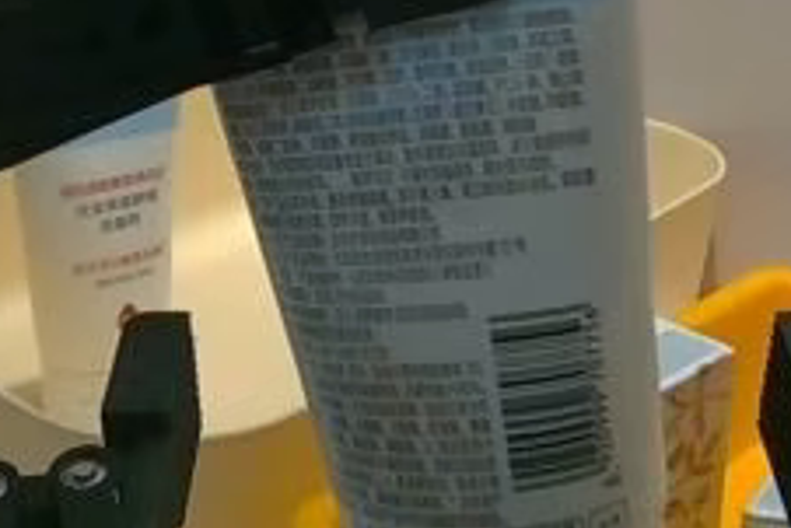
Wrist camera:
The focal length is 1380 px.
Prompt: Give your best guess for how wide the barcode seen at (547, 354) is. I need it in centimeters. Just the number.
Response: 1.4

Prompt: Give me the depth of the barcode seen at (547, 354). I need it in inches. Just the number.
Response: 7.4

